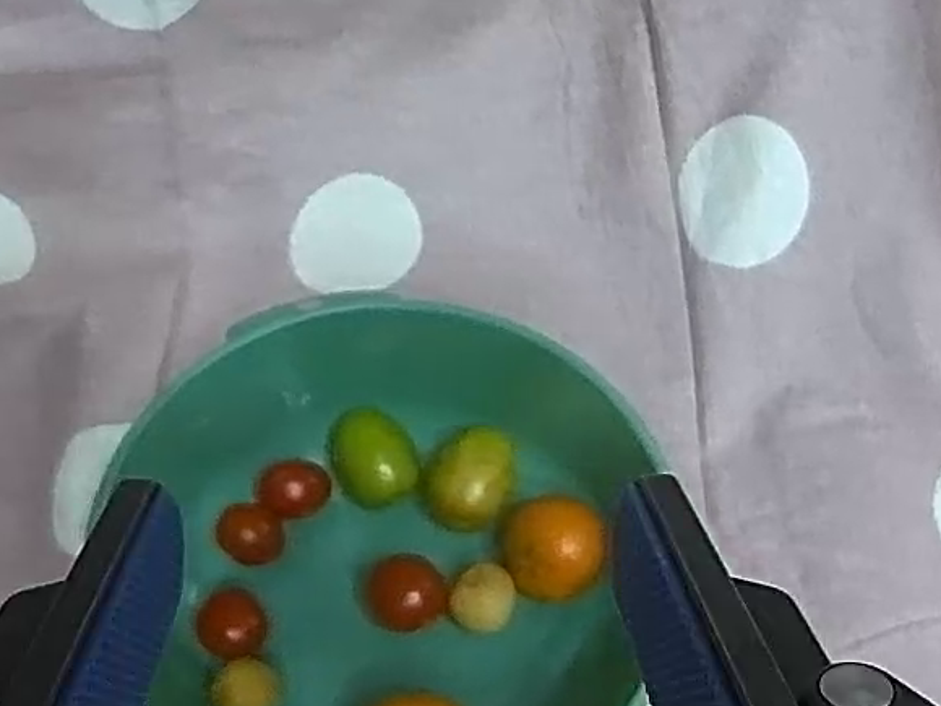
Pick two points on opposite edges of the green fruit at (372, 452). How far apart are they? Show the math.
True size ≈ 4.2 cm
Opposite edges: (355, 409), (392, 503)
Size in the image = √((392 - 355)² + (503 - 409)²) = 101 px
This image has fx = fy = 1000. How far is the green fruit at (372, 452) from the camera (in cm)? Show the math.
Depth = focal length · true size / size in the image = 1000 · 4.2 / 101 = 41.6 cm
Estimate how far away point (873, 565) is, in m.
0.379
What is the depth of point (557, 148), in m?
0.507
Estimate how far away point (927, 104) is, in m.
0.416
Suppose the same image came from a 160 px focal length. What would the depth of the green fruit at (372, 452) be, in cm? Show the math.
Depth = focal length · true size / size in the image = 160 · 4.2 / 101 = 6.7 cm
